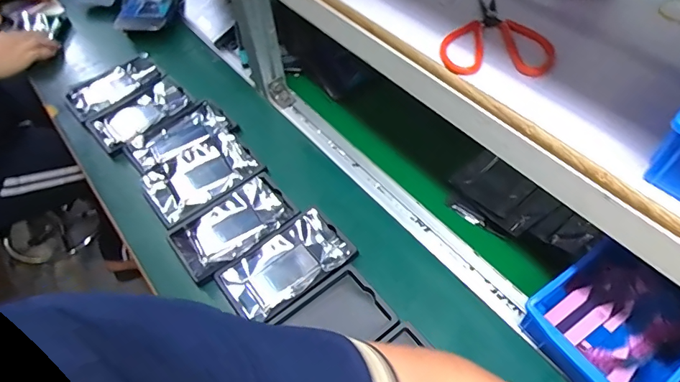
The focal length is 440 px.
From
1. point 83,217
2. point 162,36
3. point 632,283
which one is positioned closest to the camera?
point 632,283

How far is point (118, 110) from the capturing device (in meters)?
0.705

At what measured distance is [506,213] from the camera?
1.838 ft

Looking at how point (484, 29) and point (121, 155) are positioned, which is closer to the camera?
point (484, 29)

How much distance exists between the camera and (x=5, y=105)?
93.9cm

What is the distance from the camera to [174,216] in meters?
0.592

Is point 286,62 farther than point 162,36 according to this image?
No

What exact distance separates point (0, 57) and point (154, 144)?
33.9cm

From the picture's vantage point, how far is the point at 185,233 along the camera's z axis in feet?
1.890

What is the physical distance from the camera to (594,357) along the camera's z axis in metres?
0.454

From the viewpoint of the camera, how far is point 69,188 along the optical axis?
1004mm

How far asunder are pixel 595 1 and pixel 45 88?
0.858 m

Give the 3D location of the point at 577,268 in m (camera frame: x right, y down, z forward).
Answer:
(0.251, 0.082, 0.464)

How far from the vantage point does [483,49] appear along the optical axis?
0.419 meters

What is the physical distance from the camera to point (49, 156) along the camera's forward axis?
0.994 metres

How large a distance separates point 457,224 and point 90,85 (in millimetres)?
694

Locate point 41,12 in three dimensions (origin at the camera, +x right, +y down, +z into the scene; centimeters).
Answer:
(-59.7, -35.7, 87.7)

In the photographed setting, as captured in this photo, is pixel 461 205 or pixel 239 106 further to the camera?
pixel 239 106

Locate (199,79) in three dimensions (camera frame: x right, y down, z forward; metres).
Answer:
(-0.263, -0.209, 0.821)

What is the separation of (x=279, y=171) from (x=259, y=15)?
0.873ft

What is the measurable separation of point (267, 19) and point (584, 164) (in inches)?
18.33

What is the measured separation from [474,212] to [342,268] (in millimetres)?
194

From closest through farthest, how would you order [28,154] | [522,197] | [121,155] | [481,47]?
1. [481,47]
2. [522,197]
3. [121,155]
4. [28,154]
